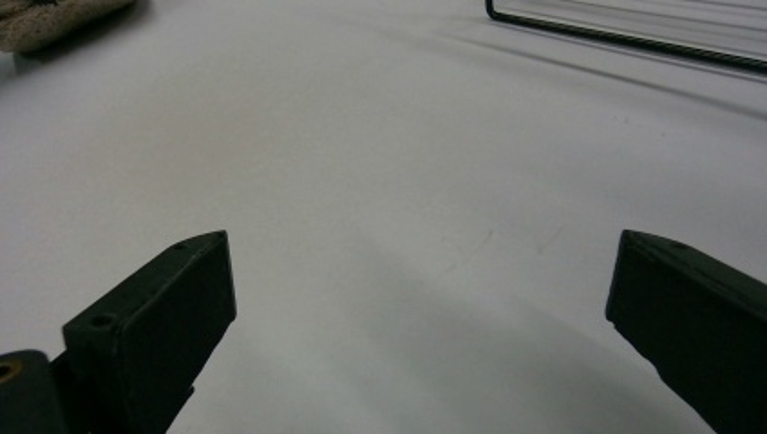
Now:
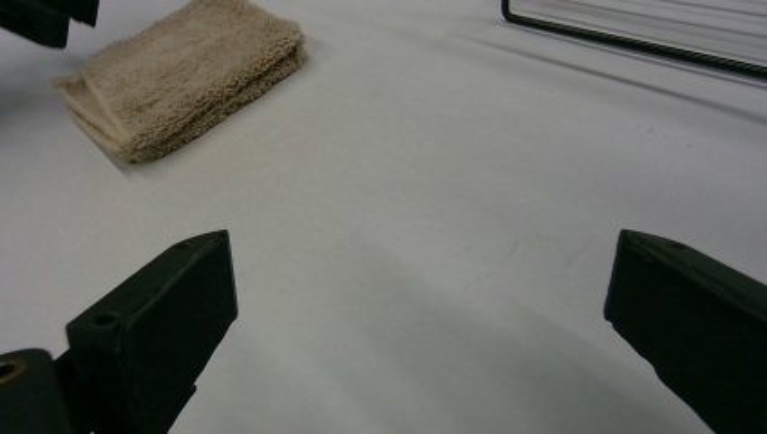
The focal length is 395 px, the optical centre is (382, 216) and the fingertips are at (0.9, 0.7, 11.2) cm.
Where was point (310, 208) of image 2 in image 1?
[296, 203]
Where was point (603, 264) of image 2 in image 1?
[579, 253]
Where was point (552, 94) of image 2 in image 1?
[534, 89]
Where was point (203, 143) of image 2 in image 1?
[193, 144]
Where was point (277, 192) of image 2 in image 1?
[264, 189]
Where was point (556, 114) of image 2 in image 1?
[537, 109]
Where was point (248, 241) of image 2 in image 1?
[237, 235]
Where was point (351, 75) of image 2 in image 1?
[337, 74]
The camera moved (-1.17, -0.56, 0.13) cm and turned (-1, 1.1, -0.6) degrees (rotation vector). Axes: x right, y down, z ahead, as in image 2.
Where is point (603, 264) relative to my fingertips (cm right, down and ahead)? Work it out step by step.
Match in image 1: (579, 253)
Lens distortion: small
Corrected for the turn = (579, 253) rotated by (1, -1.1, 0.6) degrees = (569, 248)
Parallax in x = 569 - 603 = -34 px
Pixels from centre = 569 - 382 = 187 px
Depth = (focal length × move right - pixels from centre × move ahead) / parallax = (395 × (-1.17) - 187 × 0.13) / (-34) = (-462.15 - 24.31) / (-34) = -486.46 / (-34) = 14.3 cm
Right of the camera = (x - centre x) × depth / focal length = (603 - 382) × 14.3 / 395 = 8.0 cm
Down from the camera = (y - centre y) × depth / focal length = (264 - 216) × 14.3 / 395 = 1.7 cm
Offset = (right, down, depth) - fingertips = (8.0, 1.7, 14.3) - (0.9, 0.7, 11.2) = (7.1, 1.0, 3.1) cm
Between the fingers? no
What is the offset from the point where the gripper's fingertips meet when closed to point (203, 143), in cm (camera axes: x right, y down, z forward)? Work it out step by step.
Match in image 1: (193, 144)
Lens distortion: small
Corrected for the turn = (193, 144) rotated by (1, -1.1, 0.6) degrees = (184, 134)
Parallax in x = 184 - 203 = -19 px
Pixels from centre = 184 - 382 = -198 px
Depth = (focal length × move right - pixels from centre × move ahead) / parallax = (395 × (-1.17) - (-198) × 0.13) / (-19) = (-462.15 - (-25.74)) / (-19) = -436.41 / (-19) = 23.0 cm
Right of the camera = (x - centre x) × depth / focal length = (203 - 382) × 23.0 / 395 = -10.4 cm
Down from the camera = (y - centre y) × depth / focal length = (143 - 216) × 23.0 / 395 = -4.3 cm
Offset = (right, down, depth) - fingertips = (-10.4, -4.3, 23.0) - (0.9, 0.7, 11.2) = (-11.3, -5.0, 11.8) cm
Between the fingers? no
